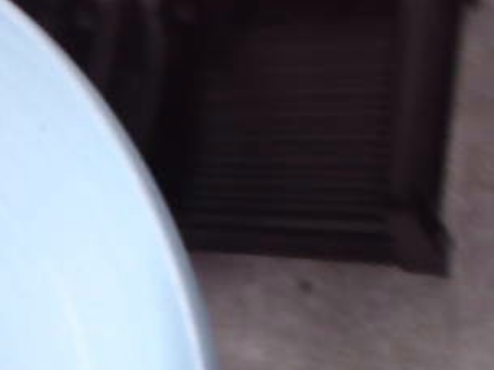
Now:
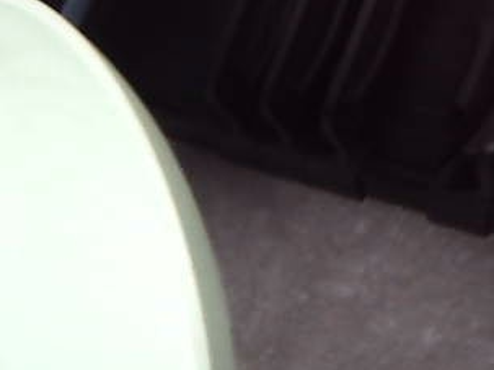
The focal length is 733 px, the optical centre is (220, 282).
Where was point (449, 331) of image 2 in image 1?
hidden
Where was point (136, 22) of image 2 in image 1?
out of view
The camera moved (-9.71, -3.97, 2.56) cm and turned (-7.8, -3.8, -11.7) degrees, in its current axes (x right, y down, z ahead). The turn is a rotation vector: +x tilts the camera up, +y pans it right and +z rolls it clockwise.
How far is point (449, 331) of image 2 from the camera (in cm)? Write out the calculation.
Match in image 1: hidden, so can't triangulate
Estimated depth ≈ 29.2 cm
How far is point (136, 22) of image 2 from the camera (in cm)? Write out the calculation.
Match in image 1: out of view, so can't triangulate
Estimated depth ≈ 36.5 cm
